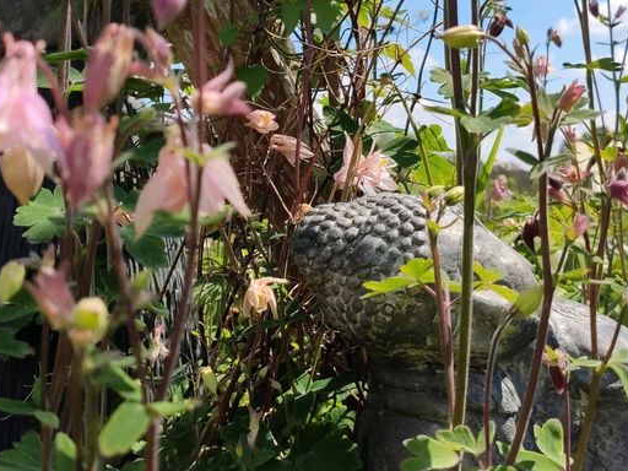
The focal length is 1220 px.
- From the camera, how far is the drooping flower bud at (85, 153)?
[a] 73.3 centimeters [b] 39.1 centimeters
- b
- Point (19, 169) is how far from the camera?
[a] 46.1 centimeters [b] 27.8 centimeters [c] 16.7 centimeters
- a
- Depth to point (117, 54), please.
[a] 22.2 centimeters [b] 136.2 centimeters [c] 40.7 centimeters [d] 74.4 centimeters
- c
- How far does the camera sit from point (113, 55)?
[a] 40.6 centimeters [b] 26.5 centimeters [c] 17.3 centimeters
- a
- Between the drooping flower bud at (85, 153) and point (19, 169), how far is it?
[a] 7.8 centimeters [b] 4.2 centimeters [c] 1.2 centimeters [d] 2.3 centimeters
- a
